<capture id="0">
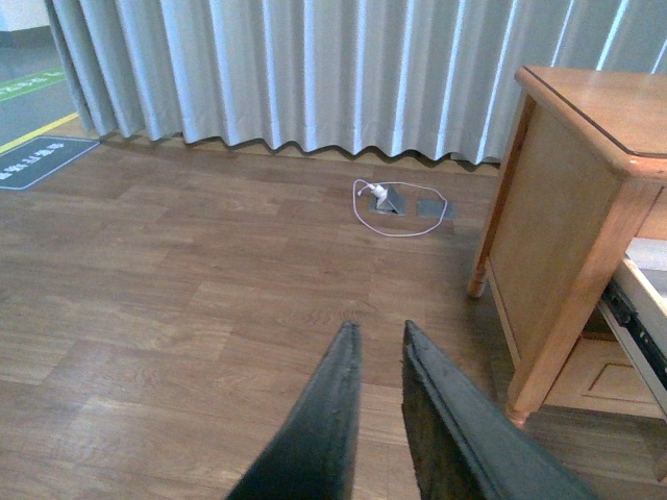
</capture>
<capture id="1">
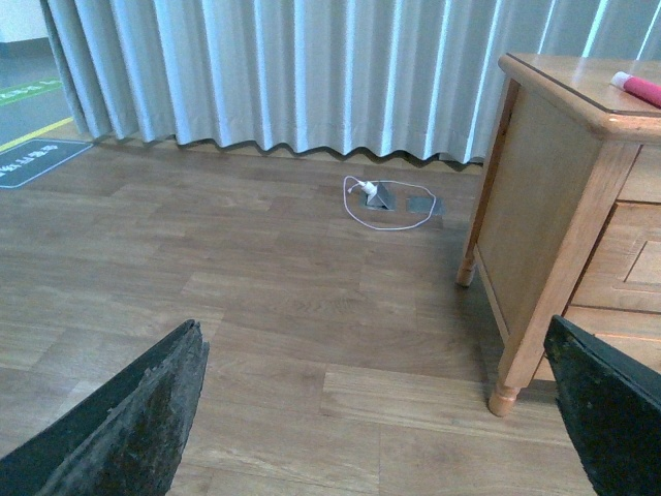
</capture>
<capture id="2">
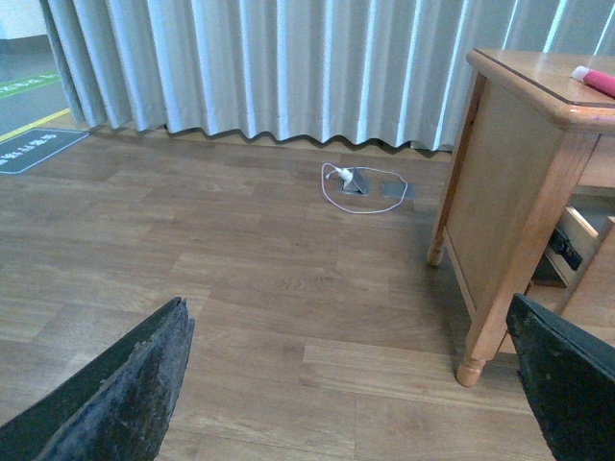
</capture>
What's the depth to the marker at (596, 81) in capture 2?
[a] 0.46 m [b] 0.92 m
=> a
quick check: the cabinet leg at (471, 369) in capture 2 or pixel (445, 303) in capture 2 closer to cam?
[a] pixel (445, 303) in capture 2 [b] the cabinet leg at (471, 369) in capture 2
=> b
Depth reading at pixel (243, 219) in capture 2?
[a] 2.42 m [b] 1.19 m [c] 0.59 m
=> b
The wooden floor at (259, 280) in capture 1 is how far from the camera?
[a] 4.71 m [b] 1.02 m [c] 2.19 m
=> b
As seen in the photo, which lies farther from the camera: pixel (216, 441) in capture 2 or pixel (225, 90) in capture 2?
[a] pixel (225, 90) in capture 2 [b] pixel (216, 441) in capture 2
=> a
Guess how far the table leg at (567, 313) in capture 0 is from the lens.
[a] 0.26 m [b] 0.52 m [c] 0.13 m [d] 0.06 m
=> b
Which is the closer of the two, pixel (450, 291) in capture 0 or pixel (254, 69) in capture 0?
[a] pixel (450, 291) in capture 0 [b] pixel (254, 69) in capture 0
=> a
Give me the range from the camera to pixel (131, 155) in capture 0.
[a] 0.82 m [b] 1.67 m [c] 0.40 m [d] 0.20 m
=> b
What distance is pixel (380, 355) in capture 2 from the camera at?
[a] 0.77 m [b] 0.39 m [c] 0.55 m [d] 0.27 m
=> a
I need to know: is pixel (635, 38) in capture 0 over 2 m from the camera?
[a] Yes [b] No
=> b
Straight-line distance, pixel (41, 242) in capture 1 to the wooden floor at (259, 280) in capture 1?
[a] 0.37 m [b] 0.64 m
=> b
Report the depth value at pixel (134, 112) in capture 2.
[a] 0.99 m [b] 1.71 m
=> b
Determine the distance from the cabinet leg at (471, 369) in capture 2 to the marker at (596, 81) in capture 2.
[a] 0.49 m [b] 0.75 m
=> a
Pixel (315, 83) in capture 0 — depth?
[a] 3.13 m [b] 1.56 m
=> b
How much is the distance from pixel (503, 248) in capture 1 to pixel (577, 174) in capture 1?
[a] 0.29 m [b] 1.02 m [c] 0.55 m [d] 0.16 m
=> a
